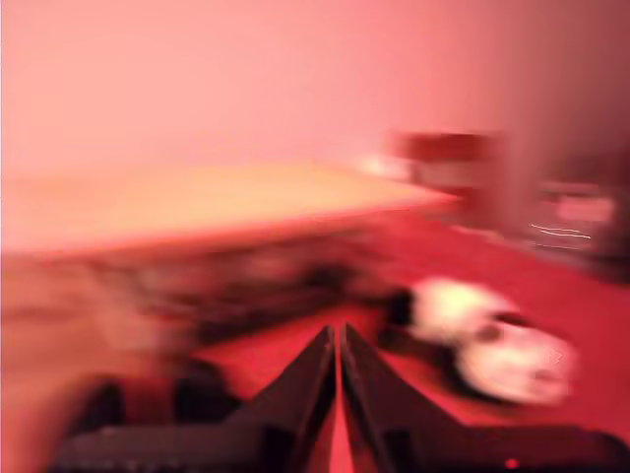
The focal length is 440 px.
Need depth of the spot at [506, 419] from the camera.
a: 0.73 meters
b: 1.38 meters
c: 0.39 meters
c
Does the camera see the spot at [283, 273] from a shorter distance than the spot at [238, 78]?
a: No
b: Yes
b
Distance from the spot at [506, 419] to the spot at [402, 171]?
a: 0.37 meters
b: 0.18 meters
c: 0.09 meters
d: 0.75 meters
d
Tell which is farther away: the spot at [301, 64] or the spot at [372, 131].
a: the spot at [372, 131]
b: the spot at [301, 64]
a
Which has the lower depth value, the spot at [307, 136] or the spot at [402, 171]?
a: the spot at [402, 171]
b: the spot at [307, 136]
b
Find the real distance, not the image one, between the spot at [301, 64] and the spot at [283, 273].
a: 2.33 meters
b: 1.06 meters
c: 5.13 meters
d: 0.48 meters
d
